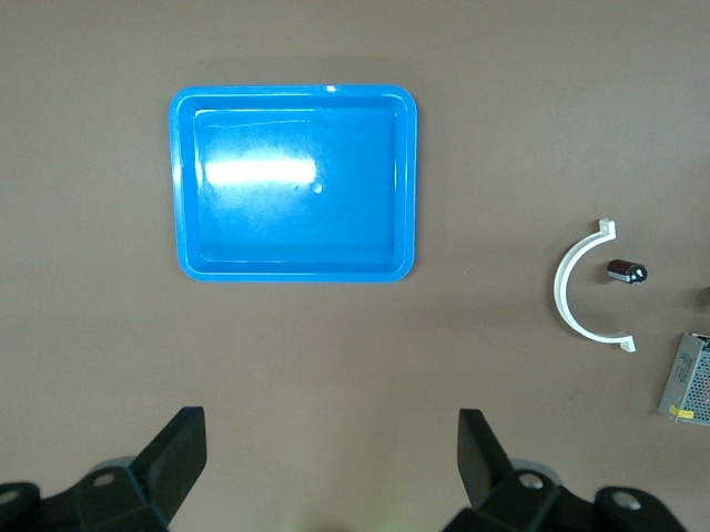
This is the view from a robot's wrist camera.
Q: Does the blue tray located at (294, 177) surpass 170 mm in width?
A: Yes.
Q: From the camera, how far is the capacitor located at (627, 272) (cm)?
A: 58.9 cm.
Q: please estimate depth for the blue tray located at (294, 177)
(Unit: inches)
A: 24.1 in.
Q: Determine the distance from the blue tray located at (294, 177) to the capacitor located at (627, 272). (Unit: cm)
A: 48.2 cm.
